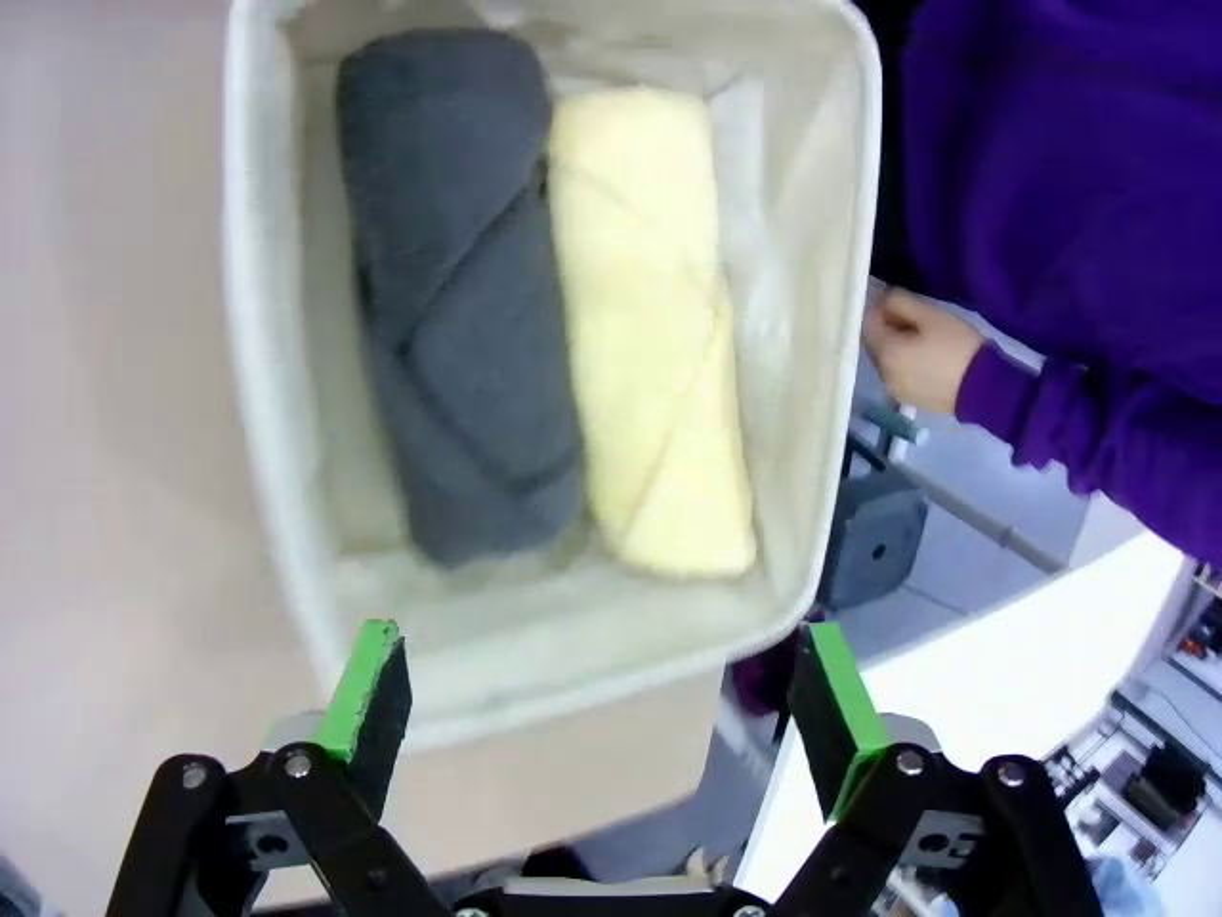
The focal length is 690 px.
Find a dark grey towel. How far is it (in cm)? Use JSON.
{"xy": [443, 109], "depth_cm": 20.7}
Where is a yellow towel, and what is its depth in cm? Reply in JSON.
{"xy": [631, 182], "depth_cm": 25.1}
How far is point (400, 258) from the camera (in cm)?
23.1
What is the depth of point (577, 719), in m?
0.466
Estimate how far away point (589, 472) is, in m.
0.317
